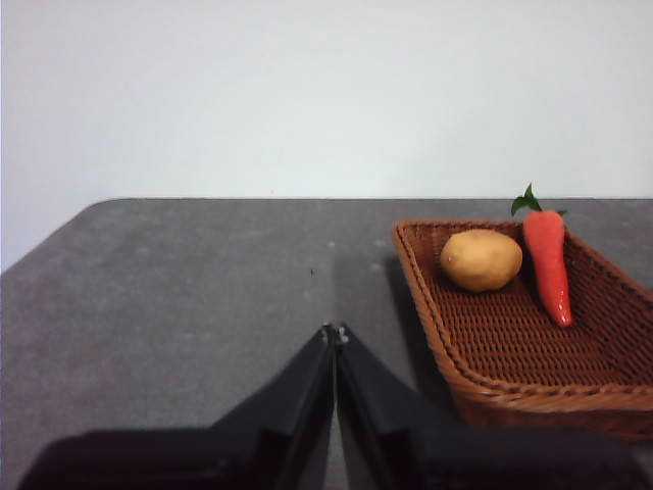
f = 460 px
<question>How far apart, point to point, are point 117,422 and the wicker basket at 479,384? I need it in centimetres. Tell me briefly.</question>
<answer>approx 23.8 centimeters</answer>
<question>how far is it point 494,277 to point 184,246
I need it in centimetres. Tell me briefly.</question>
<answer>Approximately 36.9 centimeters.</answer>
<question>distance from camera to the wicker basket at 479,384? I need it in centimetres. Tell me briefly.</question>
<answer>The wicker basket at 479,384 sits about 27.0 centimeters away.</answer>
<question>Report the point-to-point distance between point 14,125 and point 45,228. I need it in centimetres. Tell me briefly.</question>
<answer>Close to 16.5 centimeters.</answer>
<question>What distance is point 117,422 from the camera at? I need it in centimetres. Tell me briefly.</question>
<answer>Depth: 31.5 centimeters.</answer>
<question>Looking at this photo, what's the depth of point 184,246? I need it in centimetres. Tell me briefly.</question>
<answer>I'd say 58.2 centimeters.</answer>
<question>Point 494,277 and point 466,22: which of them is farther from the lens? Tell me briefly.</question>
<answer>Point 466,22 is the more distant one.</answer>
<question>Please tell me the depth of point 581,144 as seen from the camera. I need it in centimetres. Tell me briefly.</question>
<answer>Maybe 77.6 centimeters.</answer>
